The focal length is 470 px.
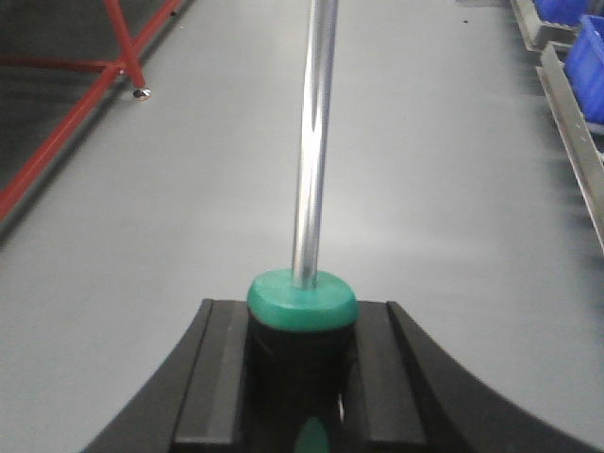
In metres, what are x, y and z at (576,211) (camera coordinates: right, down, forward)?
(0.920, 0.007, 1.592)

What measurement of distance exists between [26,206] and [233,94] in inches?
36.94

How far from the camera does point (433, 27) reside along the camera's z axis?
244.1 centimetres

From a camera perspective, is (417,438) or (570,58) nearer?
(417,438)

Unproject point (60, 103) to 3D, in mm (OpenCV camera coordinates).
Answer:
(-1073, -473, 2094)

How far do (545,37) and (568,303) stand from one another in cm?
95.5

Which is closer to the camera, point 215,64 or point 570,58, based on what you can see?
point 570,58

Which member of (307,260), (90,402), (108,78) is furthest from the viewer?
(108,78)

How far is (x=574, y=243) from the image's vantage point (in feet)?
4.95

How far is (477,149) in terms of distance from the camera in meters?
1.82

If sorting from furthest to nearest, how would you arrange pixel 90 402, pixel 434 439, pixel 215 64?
pixel 215 64, pixel 90 402, pixel 434 439

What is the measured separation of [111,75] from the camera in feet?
6.52

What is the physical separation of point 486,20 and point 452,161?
1.13m

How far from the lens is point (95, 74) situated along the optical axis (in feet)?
7.34

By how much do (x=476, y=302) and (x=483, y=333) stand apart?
98mm

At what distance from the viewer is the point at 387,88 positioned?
211.1 cm

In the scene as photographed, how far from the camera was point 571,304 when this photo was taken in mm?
1365

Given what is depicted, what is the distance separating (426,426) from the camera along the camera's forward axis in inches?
3.13

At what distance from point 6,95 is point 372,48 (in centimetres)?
173.0

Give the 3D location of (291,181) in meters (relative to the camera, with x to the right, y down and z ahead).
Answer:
(-0.040, -0.098, 1.613)

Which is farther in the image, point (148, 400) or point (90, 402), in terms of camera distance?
point (90, 402)

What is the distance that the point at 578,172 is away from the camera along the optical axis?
1.30 metres

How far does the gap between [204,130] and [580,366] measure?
5.001ft
